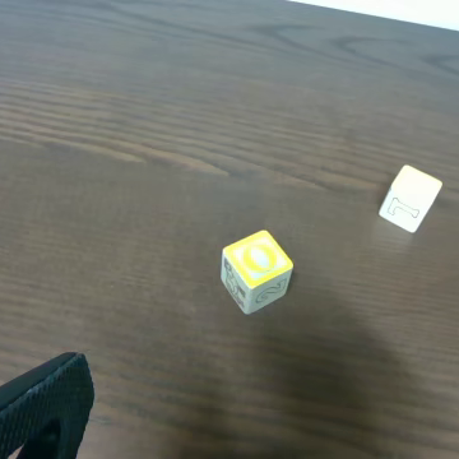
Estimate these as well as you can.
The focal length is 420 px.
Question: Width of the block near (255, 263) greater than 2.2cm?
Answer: yes

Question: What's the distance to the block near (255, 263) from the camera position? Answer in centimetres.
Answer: Roughly 22.7cm.

